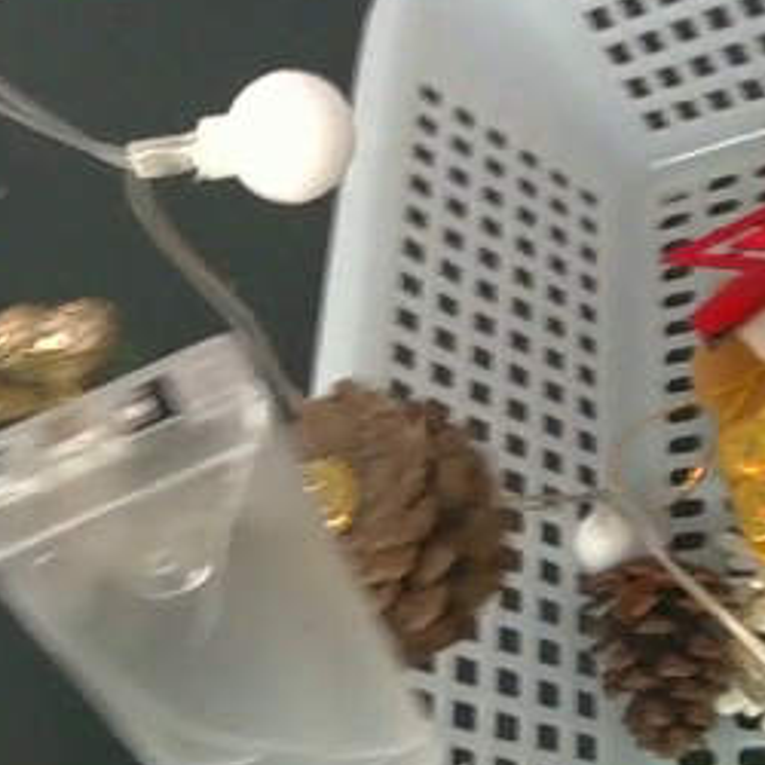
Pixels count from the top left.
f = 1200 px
length estimate for the pine cone at pixel [662, 650]: 4.4 centimetres
the pine cone at pixel [662, 650] distance from viewpoint: 28.7 centimetres
the pine cone at pixel [662, 650] width across: 3.1 centimetres
